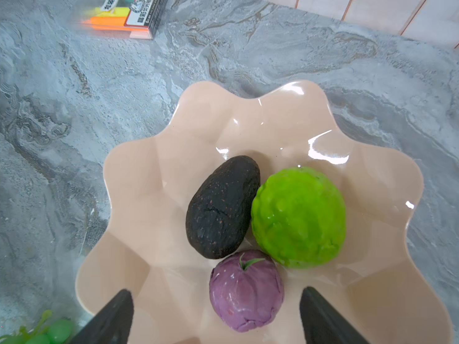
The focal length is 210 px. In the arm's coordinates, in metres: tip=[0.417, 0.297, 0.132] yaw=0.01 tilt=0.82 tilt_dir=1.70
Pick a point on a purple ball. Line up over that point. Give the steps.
Purple ball: pixel (246, 292)
Where the gripper would land: (228, 287)
Gap right in the image ≈ 0.013 m
Gap up in the image ≈ -0.003 m
Image right, in the arm's axes = (cos(yaw), sin(yaw)) = (cos(0.01), sin(0.01)) = (1.000, 0.010)
Image up, in the arm's axes = (-sin(yaw), cos(yaw)) = (-0.010, 1.000)
Move = gap right * image right + gap up * image up = 0.013 * (1.000, 0.010) + (-0.003) * (-0.010, 1.000) = (0.013, -0.003) m
Target = tip + move = (0.417, 0.297) + (0.013, -0.003) = (0.430, 0.294) m
Distance to move = sqrt(0.013^2 + (-0.003)^2) = 0.013 m
Already lined up (within 0.02 m)? 0.013 < 0.02, so yes
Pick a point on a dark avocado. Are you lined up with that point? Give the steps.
Dark avocado: pixel (219, 209)
Where the gripper would land: (228, 287)
Gap right in the image ≈ -0.006 m
Gap up in the image ≈ 0.054 m
Image right, in the arm's axes = (cos(yaw), sin(yaw)) = (cos(0.01), sin(0.01)) = (1.000, 0.010)
Image up, in the arm's axes = (-sin(yaw), cos(yaw)) = (-0.010, 1.000)
Move = gap right * image right + gap up * image up = -0.006 * (1.000, 0.010) + 0.054 * (-0.010, 1.000) = (-0.007, 0.054) m
Target = tip + move = (0.417, 0.297) + (-0.007, 0.054) = (0.410, 0.351) m
Distance to move = sqrt((-0.007)^2 + 0.054^2) = 0.054 m
Lined up (within 0.02 m)? 0.054 >= 0.02, so no
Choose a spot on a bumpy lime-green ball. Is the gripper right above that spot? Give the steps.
Bumpy lime-green ball: pixel (298, 206)
Where the gripper would land: (228, 287)
Gap right in the image ≈ 0.048 m
Gap up in the image ≈ 0.049 m
Image right, in the arm's axes = (cos(yaw), sin(yaw)) = (cos(0.01), sin(0.01)) = (1.000, 0.010)
Image up, in the arm's axes = (-sin(yaw), cos(yaw)) = (-0.010, 1.000)
Move = gap right * image right + gap up * image up = 0.048 * (1.000, 0.010) + 0.049 * (-0.010, 1.000) = (0.048, 0.049) m
Target = tip + move = (0.417, 0.297) + (0.048, 0.049) = (0.465, 0.346) m
Distance to move = sqrt(0.048^2 + 0.049^2) = 0.069 m
Lined up (within 0.02 m)? 0.069 >= 0.02, so no
